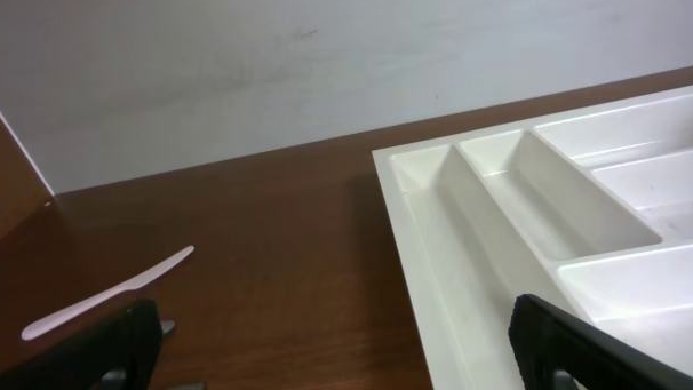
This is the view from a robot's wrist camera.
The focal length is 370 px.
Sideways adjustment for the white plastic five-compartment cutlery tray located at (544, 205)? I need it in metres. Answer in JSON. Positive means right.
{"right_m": 0.204}
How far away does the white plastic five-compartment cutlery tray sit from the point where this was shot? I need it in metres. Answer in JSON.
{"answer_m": 0.366}
